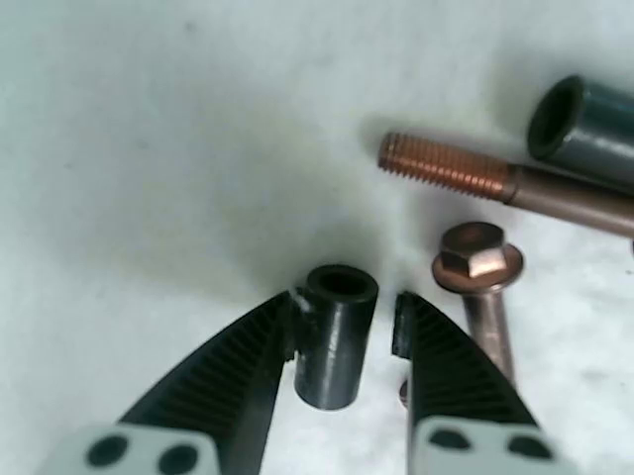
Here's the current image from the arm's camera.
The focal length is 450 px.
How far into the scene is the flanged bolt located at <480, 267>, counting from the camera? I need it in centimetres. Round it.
It's 10 centimetres away.
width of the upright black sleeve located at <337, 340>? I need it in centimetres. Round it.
Looks like 2 centimetres.
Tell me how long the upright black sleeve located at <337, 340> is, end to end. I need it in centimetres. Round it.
Looks like 4 centimetres.
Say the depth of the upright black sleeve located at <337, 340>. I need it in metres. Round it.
Somewhere near 0.11 metres.
